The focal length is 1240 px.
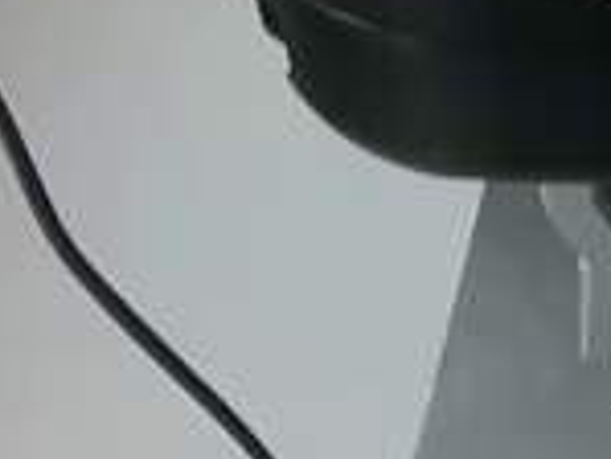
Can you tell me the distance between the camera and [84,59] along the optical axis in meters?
1.16

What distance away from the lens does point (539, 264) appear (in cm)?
29.4

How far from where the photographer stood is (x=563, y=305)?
286 mm

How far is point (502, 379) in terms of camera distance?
0.926ft
